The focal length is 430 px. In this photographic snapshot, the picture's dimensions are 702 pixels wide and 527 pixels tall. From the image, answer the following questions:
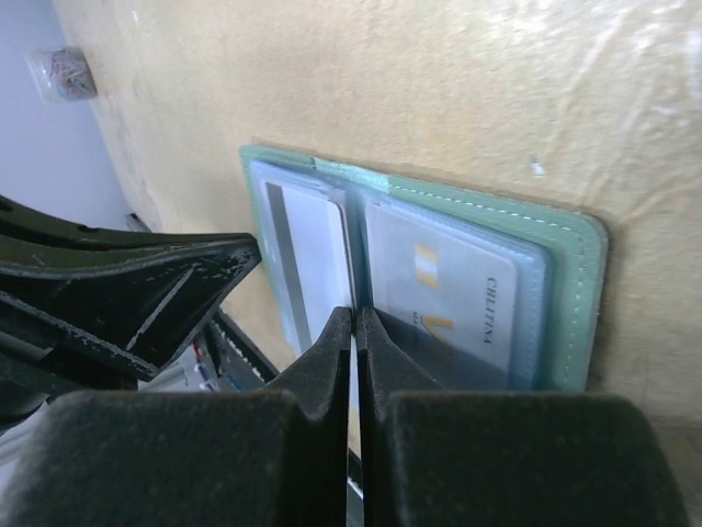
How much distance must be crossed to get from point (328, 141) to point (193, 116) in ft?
0.475

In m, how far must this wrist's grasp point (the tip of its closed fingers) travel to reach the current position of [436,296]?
0.043

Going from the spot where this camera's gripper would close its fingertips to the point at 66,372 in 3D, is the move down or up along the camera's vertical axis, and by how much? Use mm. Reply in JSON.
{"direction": "down", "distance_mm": 28}

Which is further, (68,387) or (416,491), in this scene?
(68,387)

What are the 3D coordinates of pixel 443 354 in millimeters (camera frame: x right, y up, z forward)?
(23, -23, 117)

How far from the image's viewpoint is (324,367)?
9.1 cm

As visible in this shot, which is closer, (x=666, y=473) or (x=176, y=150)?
(x=666, y=473)

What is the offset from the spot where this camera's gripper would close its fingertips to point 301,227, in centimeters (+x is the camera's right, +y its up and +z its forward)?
(-2.0, 3.1, 1.1)

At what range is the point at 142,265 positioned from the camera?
0.189m

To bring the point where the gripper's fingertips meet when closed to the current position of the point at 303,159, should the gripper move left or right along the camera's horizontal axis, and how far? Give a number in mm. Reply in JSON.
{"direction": "left", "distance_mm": 19}

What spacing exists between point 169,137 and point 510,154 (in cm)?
28.7

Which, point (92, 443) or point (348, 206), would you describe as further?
point (348, 206)

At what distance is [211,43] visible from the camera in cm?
19.1

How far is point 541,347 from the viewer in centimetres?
9.2

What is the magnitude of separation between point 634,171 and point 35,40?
74.6 cm

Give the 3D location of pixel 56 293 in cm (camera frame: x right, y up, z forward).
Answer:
(-12.2, -1.0, 17.3)

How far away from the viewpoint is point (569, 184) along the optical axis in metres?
0.081

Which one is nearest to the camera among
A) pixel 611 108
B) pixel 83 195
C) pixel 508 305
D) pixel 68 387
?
pixel 611 108

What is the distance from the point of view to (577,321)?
0.086m

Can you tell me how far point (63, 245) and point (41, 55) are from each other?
42.7cm

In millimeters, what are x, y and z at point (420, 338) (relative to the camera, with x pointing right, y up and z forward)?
(18, -20, 124)

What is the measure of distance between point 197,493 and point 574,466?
27mm

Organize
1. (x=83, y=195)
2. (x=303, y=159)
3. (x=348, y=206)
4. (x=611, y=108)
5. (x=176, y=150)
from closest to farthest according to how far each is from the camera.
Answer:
(x=611, y=108)
(x=348, y=206)
(x=303, y=159)
(x=176, y=150)
(x=83, y=195)

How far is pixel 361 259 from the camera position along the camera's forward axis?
0.144 m

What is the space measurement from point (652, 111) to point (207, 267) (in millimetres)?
185

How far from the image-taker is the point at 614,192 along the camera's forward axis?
0.075m

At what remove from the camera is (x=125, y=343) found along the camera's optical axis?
198mm
